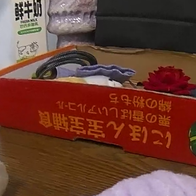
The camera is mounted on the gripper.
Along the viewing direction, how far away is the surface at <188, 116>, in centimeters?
20.7 cm.
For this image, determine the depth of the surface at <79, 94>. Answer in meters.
0.249 m.
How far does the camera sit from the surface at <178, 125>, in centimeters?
21.4 cm.
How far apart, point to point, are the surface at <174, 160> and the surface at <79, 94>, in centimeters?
11.3 cm.
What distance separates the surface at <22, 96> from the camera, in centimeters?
28.7 cm.
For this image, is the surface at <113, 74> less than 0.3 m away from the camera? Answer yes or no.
No.
